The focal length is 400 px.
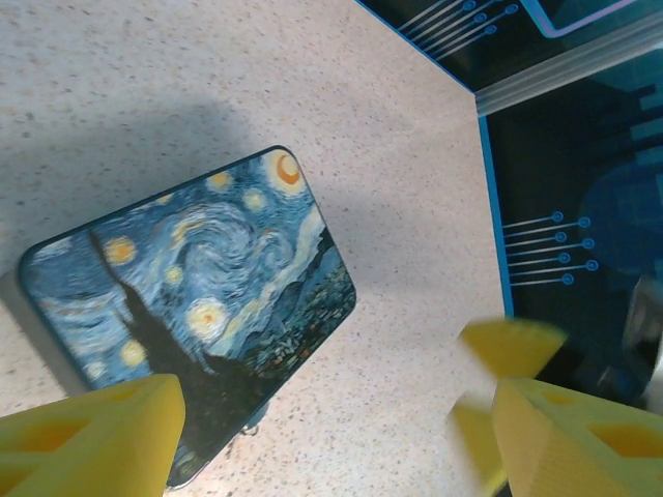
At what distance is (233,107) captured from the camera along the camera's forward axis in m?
0.34

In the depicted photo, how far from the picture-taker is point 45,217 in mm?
229

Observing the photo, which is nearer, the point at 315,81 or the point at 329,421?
the point at 329,421

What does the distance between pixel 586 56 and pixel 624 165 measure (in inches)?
7.65

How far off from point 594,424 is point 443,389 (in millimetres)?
474

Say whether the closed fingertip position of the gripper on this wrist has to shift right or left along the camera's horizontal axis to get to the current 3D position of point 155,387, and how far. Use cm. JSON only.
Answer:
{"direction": "left", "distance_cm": 3.7}

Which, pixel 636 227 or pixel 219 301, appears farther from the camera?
pixel 636 227

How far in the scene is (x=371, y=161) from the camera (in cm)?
47.6

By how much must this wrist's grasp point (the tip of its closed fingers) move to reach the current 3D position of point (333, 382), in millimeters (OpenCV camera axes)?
(0, 90, 278)

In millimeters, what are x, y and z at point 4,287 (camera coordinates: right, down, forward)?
(-172, 21, 210)

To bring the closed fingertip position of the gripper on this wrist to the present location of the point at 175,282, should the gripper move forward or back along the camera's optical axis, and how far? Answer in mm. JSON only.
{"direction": "forward", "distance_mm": 109}

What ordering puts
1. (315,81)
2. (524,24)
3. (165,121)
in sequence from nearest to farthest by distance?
1. (165,121)
2. (315,81)
3. (524,24)

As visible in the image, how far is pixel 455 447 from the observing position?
504 mm

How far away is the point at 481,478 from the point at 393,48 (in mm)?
542

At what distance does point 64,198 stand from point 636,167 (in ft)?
2.50

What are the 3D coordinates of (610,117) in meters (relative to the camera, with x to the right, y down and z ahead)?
(0.463, -0.216, 0.661)

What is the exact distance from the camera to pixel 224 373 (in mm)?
213

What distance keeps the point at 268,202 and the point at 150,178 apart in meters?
0.09

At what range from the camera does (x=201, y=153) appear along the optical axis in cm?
31.2

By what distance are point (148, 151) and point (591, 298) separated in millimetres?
691

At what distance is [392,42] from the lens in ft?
1.85

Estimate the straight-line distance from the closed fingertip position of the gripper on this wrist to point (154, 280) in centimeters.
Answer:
13.4

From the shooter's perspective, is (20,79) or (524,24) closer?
(20,79)

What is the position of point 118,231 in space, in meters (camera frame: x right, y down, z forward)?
(-0.098, -0.008, 0.185)

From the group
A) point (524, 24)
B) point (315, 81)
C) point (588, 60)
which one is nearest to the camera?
point (315, 81)

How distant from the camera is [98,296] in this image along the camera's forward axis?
0.18 m

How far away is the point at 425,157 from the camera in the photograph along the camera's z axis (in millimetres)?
574
